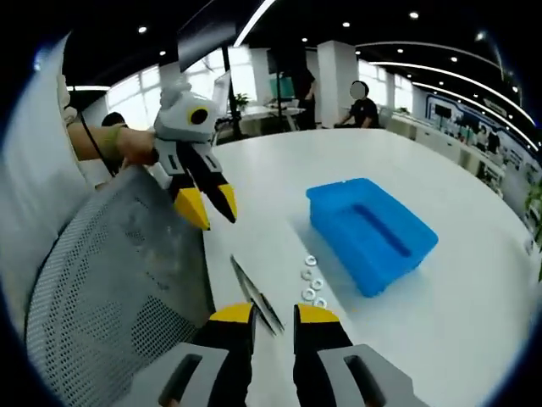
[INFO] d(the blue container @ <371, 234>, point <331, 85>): 4013mm
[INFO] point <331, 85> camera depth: 2886mm
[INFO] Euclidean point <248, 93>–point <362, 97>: 2751mm
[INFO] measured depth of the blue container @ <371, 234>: 241mm
